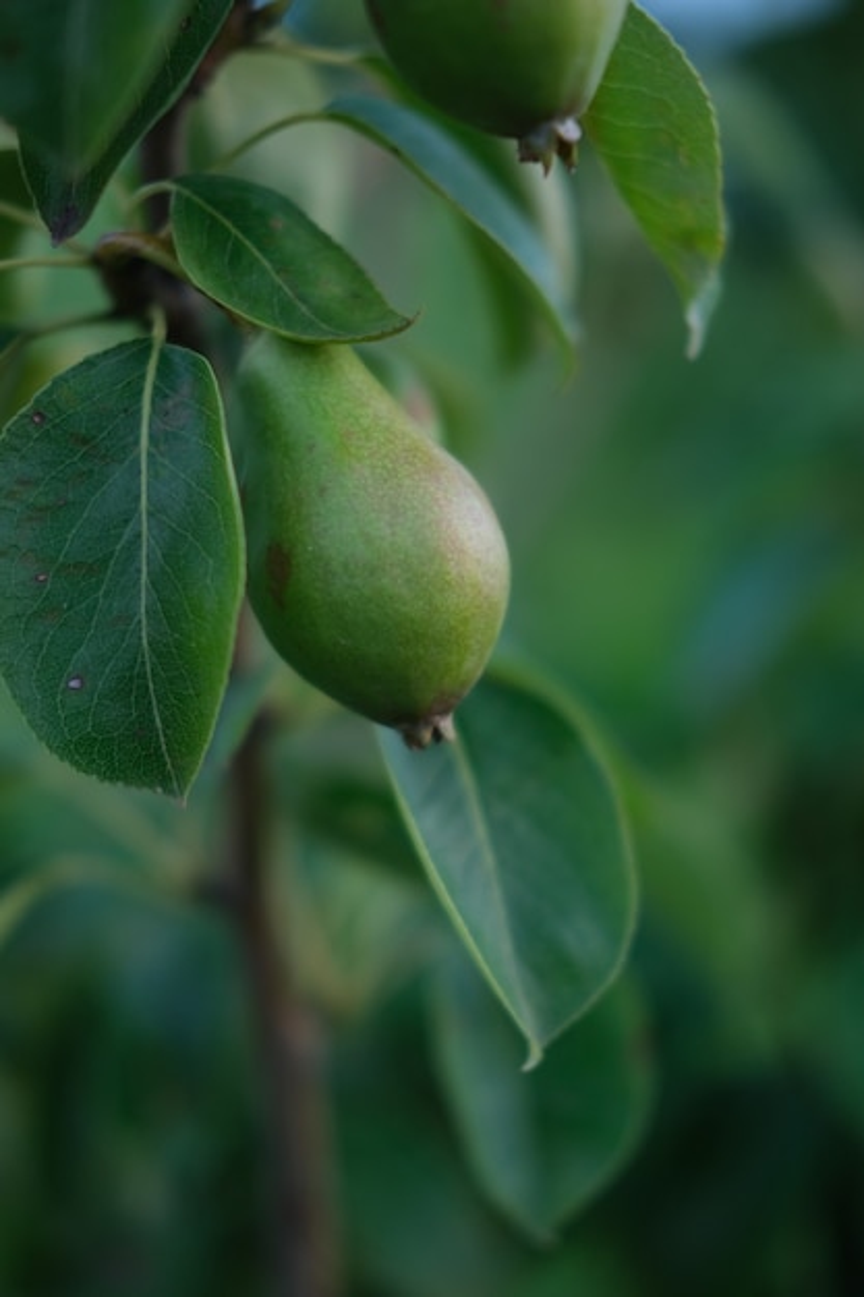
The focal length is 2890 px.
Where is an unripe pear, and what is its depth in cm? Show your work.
Position in the image: (363, 541)
Edges: (272, 334), (450, 736)
Size in the image = √((450 − 272)² + (736 − 334)²) = 440 px
True size ≈ 6.7 cm
Depth = focal length × true size ÷ size in the image = 2890 × 6.7 ÷ 440 = 44.0 cm
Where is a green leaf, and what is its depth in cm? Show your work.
Position in the image: (523, 848)
Edges: (477, 686), (572, 1018)
Size in the image = √((572 − 477)² + (1018 − 686)²) = 345 px
True size ≈ 6.1 cm
Depth = focal length × true size ÷ size in the image = 2890 × 6.1 ÷ 345 = 51.1 cm
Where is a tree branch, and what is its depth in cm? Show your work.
Position in the image: (284, 1051)
Edges: (255, 724), (313, 1295)
Size in the image = √((313 − 255)² + (1295 − 724)²) = 574 px
True size ≈ 12.6 cm
Depth = focal length × true size ÷ size in the image = 2890 × 12.6 ÷ 574 = 63.4 cm
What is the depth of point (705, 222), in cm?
48.4
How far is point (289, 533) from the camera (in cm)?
44.1
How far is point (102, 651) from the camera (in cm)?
43.8
